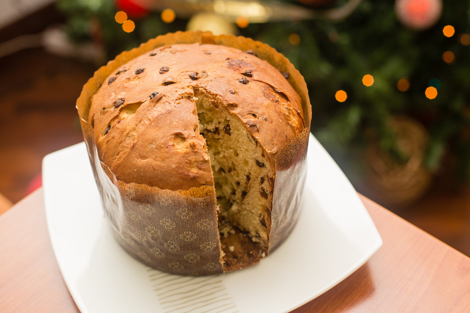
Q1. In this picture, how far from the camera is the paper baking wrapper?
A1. around 440 millimetres

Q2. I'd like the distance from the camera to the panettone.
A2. around 447 millimetres

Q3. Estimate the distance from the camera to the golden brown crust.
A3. around 459 millimetres

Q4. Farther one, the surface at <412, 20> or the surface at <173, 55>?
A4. the surface at <412, 20>

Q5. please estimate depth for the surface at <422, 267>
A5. around 506 millimetres

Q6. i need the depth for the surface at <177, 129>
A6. around 453 millimetres

